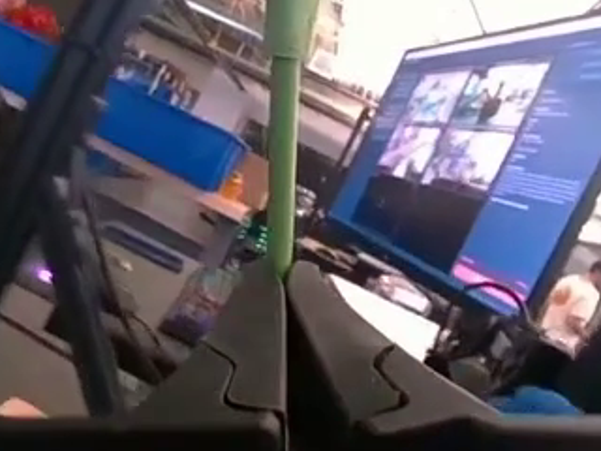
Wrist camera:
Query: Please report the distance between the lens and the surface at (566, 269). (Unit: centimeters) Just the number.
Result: 70.2
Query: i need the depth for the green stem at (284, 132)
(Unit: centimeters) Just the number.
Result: 10.6
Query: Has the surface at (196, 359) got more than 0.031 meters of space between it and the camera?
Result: yes
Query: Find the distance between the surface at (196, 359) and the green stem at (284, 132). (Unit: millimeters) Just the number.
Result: 49
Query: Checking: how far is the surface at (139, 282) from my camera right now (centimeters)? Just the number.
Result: 86.9
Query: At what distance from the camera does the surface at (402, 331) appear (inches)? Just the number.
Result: 39.9
